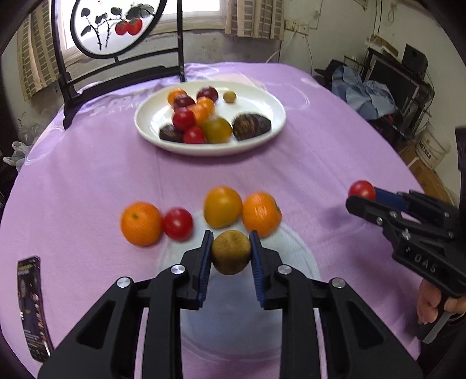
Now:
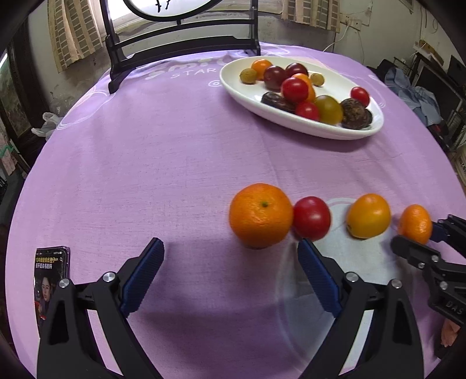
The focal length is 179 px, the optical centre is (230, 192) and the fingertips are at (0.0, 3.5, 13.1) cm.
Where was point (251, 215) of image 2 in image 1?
[127, 224]
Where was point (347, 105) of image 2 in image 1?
[238, 120]
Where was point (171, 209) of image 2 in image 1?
[96, 223]
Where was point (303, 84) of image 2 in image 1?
[190, 114]
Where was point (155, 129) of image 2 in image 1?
[91, 164]
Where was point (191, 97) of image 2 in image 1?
[119, 132]
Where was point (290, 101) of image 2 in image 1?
[179, 131]
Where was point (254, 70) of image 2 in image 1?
[167, 101]
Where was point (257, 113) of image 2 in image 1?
[155, 144]
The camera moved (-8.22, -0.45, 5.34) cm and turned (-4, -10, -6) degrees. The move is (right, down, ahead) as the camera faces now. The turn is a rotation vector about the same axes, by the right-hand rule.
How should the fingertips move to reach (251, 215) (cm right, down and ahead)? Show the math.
In image 1: (127, 224)
Lens distortion: too large to triangulate
Depth ≈ 10.6 cm
Right of the camera = (x − centre x) × depth ÷ focal length = (251 − 230) × 10.6 ÷ 179 = 1.2 cm
Down from the camera = (y − centre y) × depth ÷ focal length = (215 − 192) × 10.6 ÷ 179 = 1.4 cm
Offset = (right, down, depth) − fingertips = (1.2, 1.4, 10.6) − (0.0, 3.5, 13.1) = (1.2, -2.1, -2.5) cm
Between the fingers? no
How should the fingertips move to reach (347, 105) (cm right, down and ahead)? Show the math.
In image 1: (238, 120)
Lens distortion: too large to triangulate
Depth ≈ 16.5 cm
Right of the camera ≈ 14.2 cm
Down from the camera ≈ -10.5 cm
Offset = (right, down, depth) − fingertips = (14.2, -10.5, 16.5) − (0.0, 3.5, 13.1) = (14.2, -14.0, 3.4) cm
Between the fingers? no
